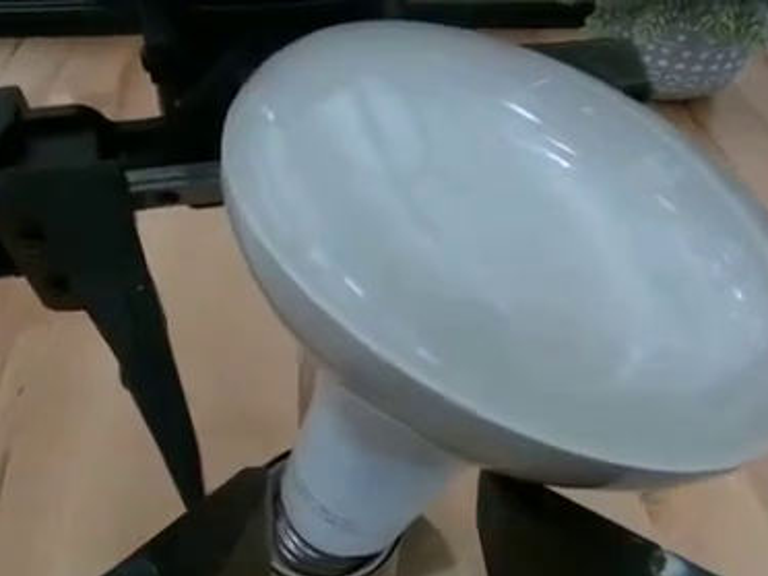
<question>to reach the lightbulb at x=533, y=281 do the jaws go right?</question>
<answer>Yep.</answer>
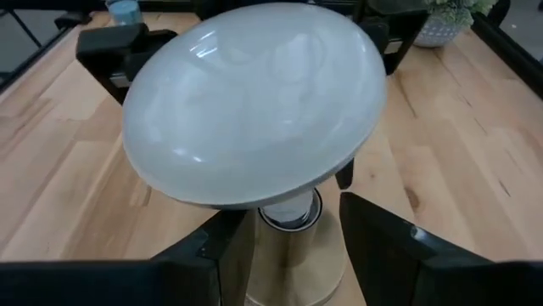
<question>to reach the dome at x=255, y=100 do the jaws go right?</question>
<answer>Nope.</answer>
